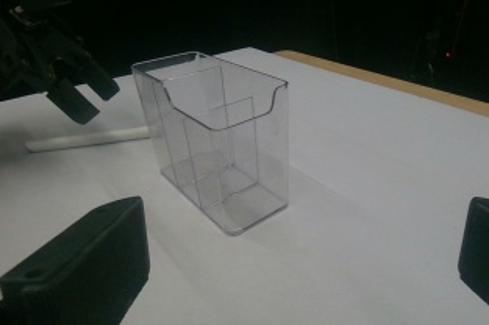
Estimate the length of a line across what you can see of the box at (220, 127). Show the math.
Actual span ≈ 15.1 cm
Edge pixels: (204, 54), (243, 230)
Span in the image = √((243 - 204)² + (230 - 54)²) = 180 px
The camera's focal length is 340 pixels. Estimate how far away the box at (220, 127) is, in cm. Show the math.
Distance from the camera = focal length · actual span / span in the image = 340 · 15.1 / 180 = 28.5 cm
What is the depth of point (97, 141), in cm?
37.9
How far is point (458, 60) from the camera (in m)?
2.107
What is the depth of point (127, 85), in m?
0.557
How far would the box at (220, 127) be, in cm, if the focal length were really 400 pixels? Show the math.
Distance from the camera = focal length · actual span / span in the image = 400 · 15.1 / 180 = 33.6 cm
